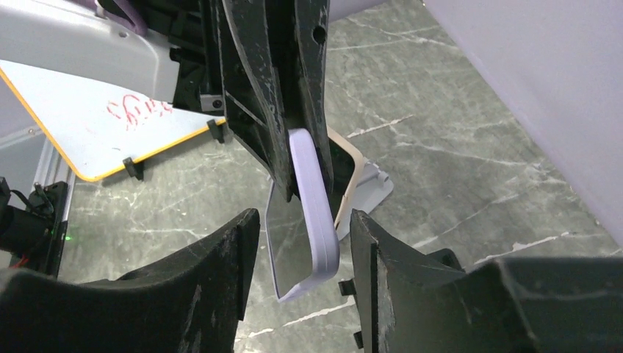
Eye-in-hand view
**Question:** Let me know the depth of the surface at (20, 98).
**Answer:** around 18.6 in

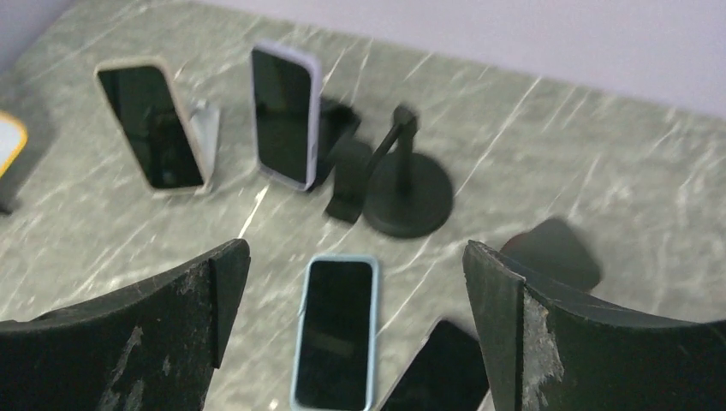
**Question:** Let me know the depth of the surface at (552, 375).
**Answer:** around 3.0 in

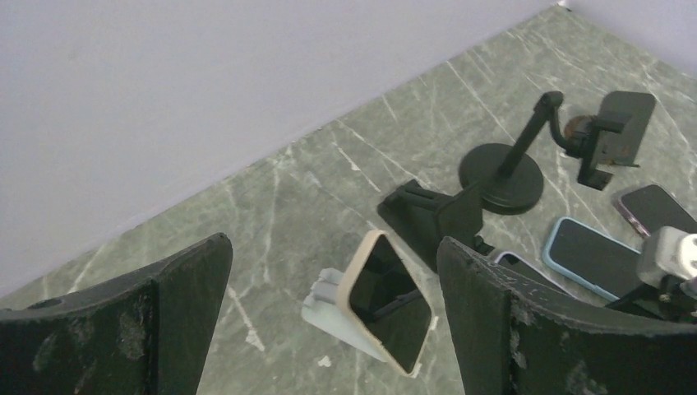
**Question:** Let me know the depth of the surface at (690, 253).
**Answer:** around 9.6 in

